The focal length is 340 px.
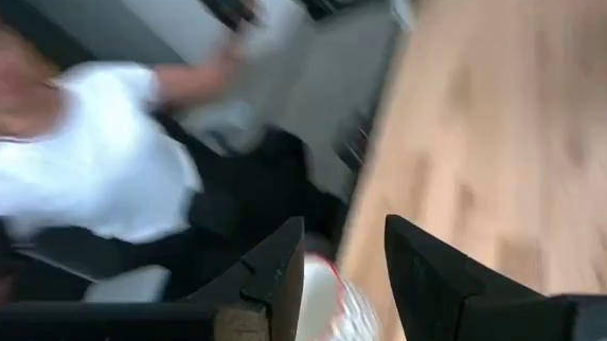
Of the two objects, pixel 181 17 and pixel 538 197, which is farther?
pixel 181 17

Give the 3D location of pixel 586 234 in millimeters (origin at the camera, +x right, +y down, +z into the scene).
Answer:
(256, 58, 302)

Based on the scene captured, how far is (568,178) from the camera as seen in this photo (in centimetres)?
33.6

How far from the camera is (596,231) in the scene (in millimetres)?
299

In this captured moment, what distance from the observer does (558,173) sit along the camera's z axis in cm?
34.5

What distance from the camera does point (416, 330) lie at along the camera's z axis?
0.263 feet

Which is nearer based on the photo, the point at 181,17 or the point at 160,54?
the point at 181,17

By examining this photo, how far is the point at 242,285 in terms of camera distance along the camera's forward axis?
0.06m

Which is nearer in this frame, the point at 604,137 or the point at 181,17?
the point at 604,137

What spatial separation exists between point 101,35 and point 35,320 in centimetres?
360.0

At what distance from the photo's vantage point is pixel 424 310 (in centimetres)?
7.6

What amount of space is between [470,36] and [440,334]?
1.880 feet

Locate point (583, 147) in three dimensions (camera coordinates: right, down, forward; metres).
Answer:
(0.288, -0.024, 0.345)

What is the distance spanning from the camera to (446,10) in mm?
603

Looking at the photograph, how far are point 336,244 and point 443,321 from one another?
0.40 metres

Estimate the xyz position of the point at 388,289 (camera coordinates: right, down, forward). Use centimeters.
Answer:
(9.5, 13.3, 38.2)

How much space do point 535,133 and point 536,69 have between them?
0.10 metres

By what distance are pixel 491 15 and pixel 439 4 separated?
12.2 cm

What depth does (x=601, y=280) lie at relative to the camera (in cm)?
27.9

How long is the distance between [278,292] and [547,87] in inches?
18.56

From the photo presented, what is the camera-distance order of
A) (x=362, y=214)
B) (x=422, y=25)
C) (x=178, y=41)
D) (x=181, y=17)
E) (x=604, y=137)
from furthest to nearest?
(x=178, y=41)
(x=181, y=17)
(x=422, y=25)
(x=362, y=214)
(x=604, y=137)

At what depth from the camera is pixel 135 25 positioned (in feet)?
10.52

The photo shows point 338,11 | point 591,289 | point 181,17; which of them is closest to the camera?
point 591,289
